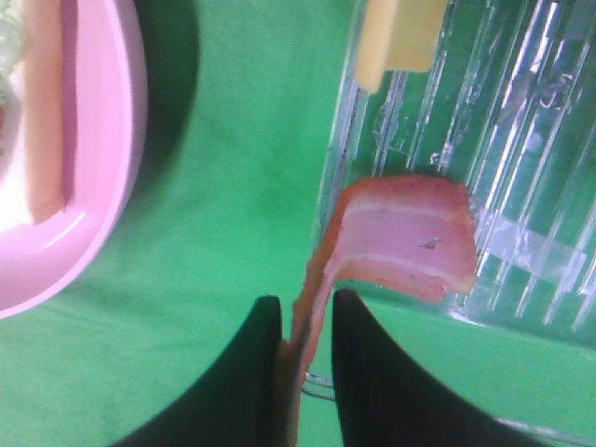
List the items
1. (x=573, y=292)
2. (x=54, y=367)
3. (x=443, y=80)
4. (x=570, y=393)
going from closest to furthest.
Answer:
1. (x=443, y=80)
2. (x=573, y=292)
3. (x=570, y=393)
4. (x=54, y=367)

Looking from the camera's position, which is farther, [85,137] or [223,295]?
[223,295]

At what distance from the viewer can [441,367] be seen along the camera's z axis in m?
0.205

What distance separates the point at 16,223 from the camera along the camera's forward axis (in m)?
0.197

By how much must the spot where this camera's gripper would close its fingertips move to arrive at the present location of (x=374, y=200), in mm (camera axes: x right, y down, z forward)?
(27, -33, 44)

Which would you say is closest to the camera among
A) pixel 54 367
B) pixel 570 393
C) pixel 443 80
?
pixel 443 80

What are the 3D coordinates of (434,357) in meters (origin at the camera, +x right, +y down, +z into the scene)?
(0.059, 0.066, 0.204)

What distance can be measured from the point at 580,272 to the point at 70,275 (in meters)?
0.189

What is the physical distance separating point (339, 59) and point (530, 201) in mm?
86

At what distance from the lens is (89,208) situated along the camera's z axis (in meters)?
0.190

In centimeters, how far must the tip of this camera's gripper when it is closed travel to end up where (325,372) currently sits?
10.6

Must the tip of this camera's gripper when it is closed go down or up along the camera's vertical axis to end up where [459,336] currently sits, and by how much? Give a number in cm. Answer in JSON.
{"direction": "down", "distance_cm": 2.4}

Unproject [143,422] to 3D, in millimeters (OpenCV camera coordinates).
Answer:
(-80, 112, 244)

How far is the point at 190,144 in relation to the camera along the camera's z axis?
181 mm

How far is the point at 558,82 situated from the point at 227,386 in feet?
0.467

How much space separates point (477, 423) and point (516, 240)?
12.4 centimetres

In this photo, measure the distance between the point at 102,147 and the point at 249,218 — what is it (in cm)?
6.2

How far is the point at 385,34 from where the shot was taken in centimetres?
8.4

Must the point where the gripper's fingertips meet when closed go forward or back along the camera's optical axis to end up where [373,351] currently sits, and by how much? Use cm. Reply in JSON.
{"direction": "back", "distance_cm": 3.3}

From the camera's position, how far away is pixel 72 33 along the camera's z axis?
0.534 feet

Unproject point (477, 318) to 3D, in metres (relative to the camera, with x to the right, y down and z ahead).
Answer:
(0.073, 0.046, 0.191)

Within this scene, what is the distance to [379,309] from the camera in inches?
7.82

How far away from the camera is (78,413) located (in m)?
0.247

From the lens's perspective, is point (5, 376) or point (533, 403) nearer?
point (533, 403)

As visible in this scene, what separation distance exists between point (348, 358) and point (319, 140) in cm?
9.7

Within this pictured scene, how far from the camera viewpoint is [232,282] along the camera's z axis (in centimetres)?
20.3

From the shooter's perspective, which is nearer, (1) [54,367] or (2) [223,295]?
(2) [223,295]
